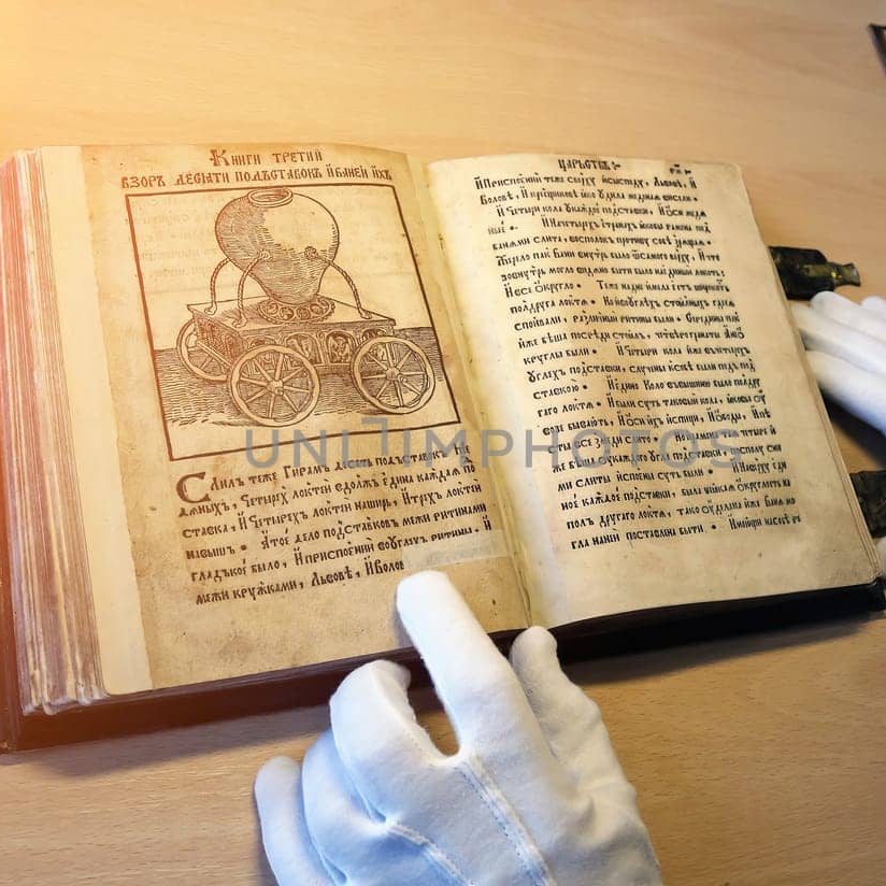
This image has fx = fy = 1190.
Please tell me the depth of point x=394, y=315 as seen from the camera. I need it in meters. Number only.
0.487

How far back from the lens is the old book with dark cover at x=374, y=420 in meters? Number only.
0.465

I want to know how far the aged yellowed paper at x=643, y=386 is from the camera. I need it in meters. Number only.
0.510

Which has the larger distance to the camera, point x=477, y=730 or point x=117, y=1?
point x=117, y=1

